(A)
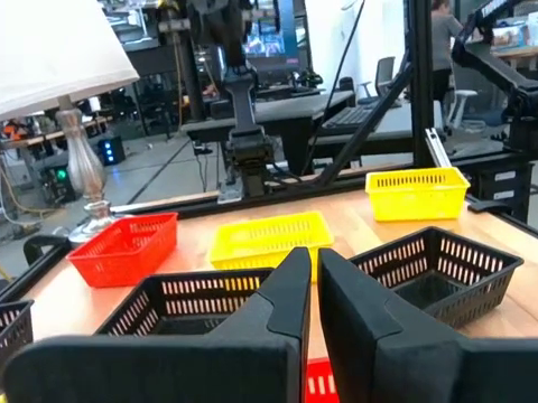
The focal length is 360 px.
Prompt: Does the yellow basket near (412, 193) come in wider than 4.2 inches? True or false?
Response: true

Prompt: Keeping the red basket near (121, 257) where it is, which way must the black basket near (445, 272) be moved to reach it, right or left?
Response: left

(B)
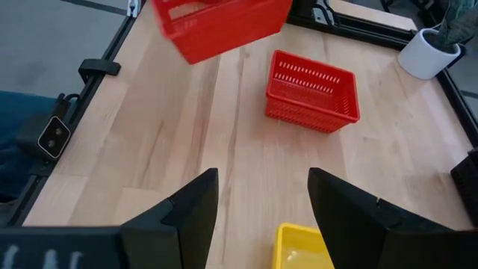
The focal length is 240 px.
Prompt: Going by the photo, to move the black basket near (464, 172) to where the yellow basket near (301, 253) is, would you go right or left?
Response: left

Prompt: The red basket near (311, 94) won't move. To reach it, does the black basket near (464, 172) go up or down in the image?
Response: up

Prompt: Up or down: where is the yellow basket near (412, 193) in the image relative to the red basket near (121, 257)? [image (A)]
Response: up

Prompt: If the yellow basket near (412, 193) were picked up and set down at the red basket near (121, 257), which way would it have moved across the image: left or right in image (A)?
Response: left

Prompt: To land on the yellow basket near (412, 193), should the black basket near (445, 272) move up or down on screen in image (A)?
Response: up

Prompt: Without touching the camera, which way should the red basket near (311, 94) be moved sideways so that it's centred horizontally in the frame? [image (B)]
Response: left

